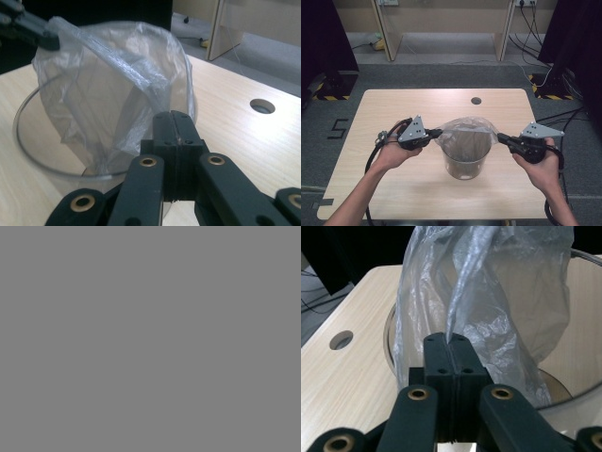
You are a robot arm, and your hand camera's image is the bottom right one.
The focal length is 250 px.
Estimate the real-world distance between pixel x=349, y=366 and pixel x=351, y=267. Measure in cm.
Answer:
Approx. 127.5 cm
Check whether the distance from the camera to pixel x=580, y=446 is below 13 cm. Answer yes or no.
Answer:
Yes
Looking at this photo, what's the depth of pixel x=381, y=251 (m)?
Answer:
Approx. 1.454 m
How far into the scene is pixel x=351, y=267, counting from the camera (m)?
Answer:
Approx. 1.489 m
